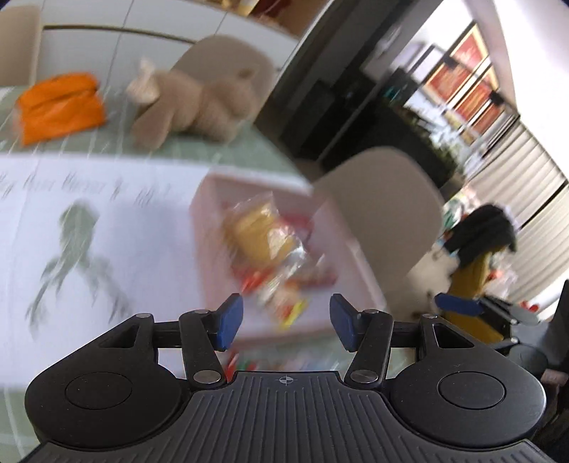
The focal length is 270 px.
Prompt: Tell me the distance from the viewpoint to pixel column 197, row 116. In centimetres, please. No need to be exact.
Response: approx. 39 cm

Prompt: Which sits in front relative to the camera, pixel column 158, row 223 or pixel column 356, row 238?
Response: pixel column 158, row 223

Prompt: Estimate the distance from the camera to pixel column 439, row 265. In centimetres, please. No need to be exact.
Response: approx. 256 cm

Prompt: Depth reading at pixel column 426, row 369? In centimetres, please. No need to be exact.
Response: approx. 6 cm

Prompt: Is pixel column 286, row 281 more remote from the camera than pixel column 418, row 289? Write 1 for yes and 0 for no.
Response: 0

Prompt: How far off is pixel column 418, row 289 from pixel column 286, row 281? In centimetres, please. No need to be exact.
Response: approx. 209 cm

Prompt: If I drew a straight line from pixel column 439, row 265 to pixel column 158, row 223, how long would it be? In centimetres, please. No need to be exact.
Response: approx. 294 cm

